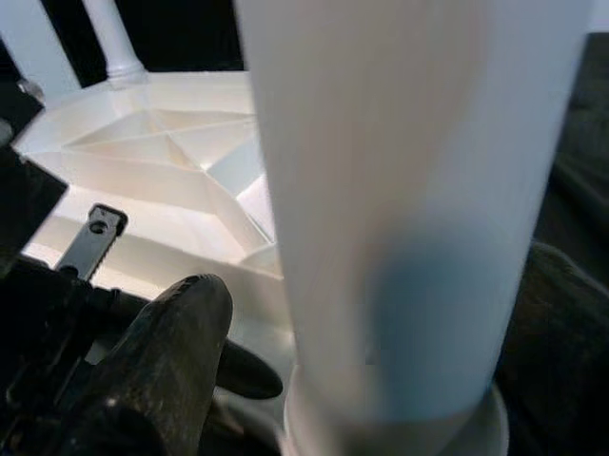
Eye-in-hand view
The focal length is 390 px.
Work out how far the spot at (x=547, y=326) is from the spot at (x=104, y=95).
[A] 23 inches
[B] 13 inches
A
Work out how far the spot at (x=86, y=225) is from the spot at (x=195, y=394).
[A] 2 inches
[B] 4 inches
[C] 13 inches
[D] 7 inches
B
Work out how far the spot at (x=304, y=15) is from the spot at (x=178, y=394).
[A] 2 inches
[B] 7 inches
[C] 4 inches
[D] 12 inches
A
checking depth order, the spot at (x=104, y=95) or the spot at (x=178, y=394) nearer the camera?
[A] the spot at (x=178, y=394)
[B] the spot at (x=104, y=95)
A
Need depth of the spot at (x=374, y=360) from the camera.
2 inches
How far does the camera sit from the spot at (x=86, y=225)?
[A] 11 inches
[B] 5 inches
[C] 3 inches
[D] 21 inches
B
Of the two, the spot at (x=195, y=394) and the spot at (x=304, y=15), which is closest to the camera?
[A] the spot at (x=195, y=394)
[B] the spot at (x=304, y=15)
B
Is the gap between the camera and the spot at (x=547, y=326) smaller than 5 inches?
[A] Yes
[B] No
A
